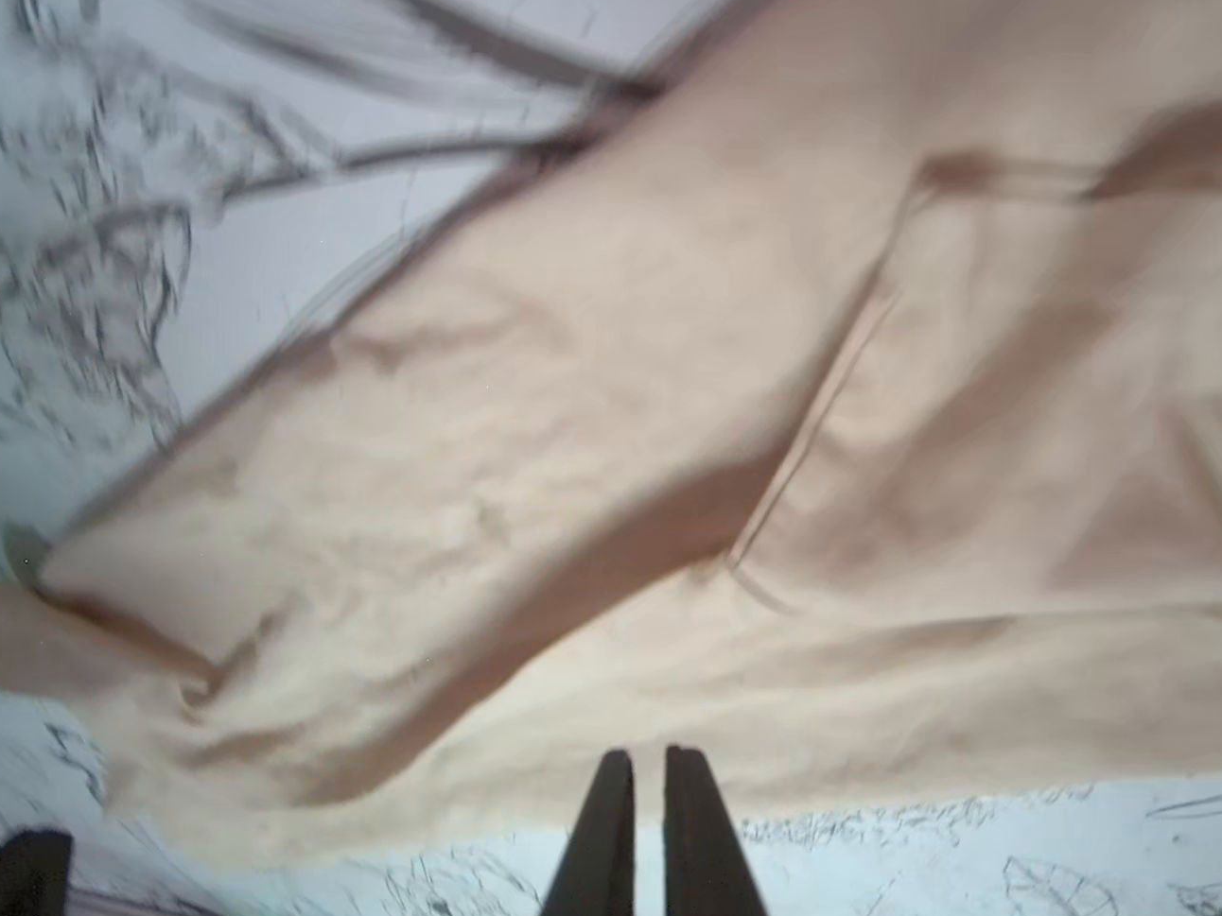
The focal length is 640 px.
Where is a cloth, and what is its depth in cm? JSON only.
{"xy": [980, 423], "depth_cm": 17.0}
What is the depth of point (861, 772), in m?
0.235
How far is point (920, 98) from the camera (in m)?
0.146
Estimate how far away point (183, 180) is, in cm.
20.7
